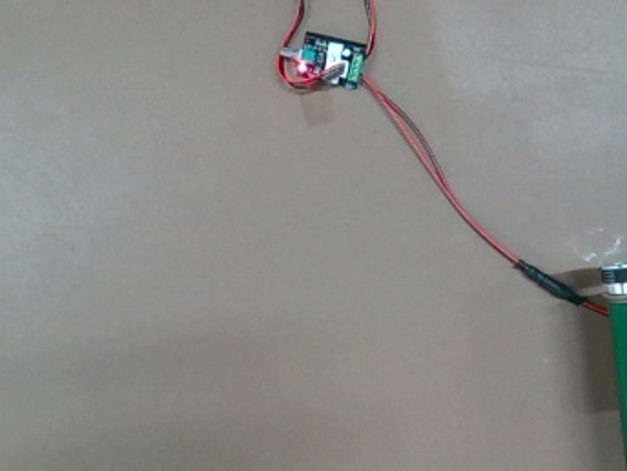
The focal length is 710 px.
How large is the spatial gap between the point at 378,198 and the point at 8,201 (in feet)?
1.01

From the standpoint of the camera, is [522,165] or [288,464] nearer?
[522,165]

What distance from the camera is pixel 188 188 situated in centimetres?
58.3

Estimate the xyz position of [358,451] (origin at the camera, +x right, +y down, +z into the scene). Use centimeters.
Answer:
(3.7, 18.1, 57.9)

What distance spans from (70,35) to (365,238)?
28.8 centimetres

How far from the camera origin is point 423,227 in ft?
1.85

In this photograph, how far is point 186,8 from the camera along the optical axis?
575mm

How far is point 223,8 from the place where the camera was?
572mm

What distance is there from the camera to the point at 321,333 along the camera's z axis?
0.58m

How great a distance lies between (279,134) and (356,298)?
145 mm

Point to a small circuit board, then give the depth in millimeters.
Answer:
[325, 61], 555 millimeters

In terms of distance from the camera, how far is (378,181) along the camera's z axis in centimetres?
56.5

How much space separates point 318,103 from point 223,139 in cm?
8.2

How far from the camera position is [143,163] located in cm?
58.7

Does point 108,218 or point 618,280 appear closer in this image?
point 618,280

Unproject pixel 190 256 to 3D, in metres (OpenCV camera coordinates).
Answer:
(-0.101, 0.018, 0.586)

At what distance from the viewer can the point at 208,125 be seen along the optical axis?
57.8 cm

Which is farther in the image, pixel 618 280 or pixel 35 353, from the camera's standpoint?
pixel 35 353
